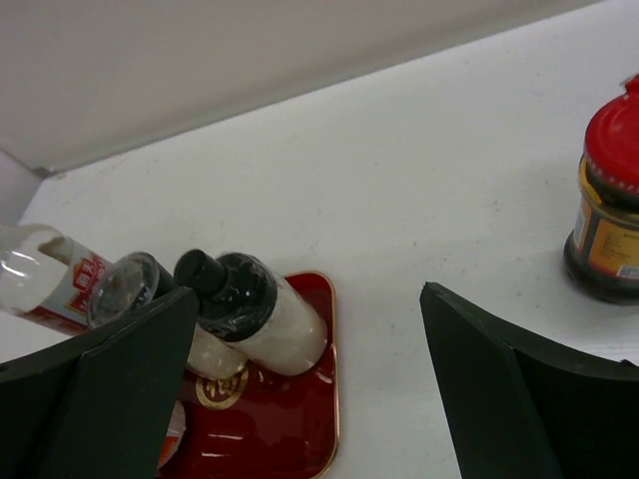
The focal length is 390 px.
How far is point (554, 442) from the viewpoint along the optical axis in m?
0.065

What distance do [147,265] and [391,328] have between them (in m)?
0.192

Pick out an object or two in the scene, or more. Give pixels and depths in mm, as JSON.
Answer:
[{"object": "red-capped jar", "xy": [609, 210], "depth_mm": 197}]

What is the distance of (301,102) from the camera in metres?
0.535

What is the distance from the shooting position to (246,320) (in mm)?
249

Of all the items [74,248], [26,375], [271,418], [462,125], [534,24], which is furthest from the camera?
[534,24]

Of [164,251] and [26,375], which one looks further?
[164,251]

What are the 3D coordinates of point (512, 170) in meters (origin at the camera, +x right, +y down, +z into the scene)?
(0.173, -0.066, 0.352)

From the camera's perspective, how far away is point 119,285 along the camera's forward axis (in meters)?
0.268

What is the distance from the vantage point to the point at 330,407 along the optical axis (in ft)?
0.988

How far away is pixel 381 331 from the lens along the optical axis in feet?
1.054

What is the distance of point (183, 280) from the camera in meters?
0.233

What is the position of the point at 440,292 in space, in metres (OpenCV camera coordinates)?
(0.039, 0.016, 0.127)

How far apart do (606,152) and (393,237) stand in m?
0.198

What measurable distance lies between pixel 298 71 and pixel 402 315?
1.304ft

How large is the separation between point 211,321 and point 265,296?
37 mm

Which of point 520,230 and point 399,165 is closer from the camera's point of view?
point 520,230

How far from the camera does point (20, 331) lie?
1.690 feet
